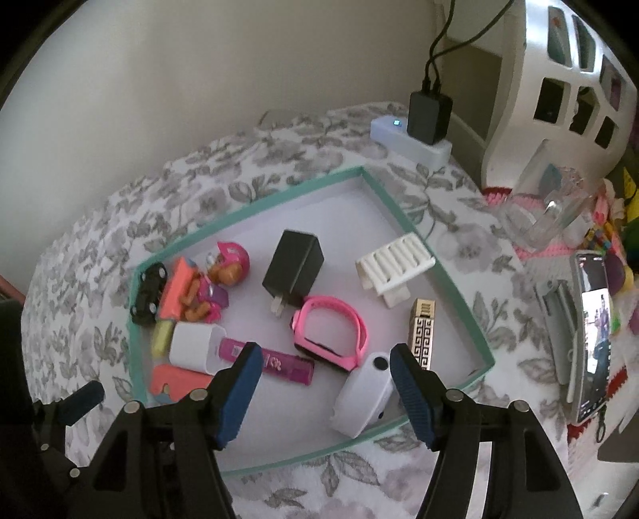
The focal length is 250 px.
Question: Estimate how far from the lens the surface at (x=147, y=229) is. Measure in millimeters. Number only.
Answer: 303

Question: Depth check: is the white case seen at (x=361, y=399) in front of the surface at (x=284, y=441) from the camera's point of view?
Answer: Yep

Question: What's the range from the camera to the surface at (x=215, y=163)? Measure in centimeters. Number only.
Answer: 34.8

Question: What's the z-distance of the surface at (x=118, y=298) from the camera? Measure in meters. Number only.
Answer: 0.254

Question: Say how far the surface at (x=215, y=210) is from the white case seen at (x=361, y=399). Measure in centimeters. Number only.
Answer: 27.8

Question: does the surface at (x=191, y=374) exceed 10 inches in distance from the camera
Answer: Nope

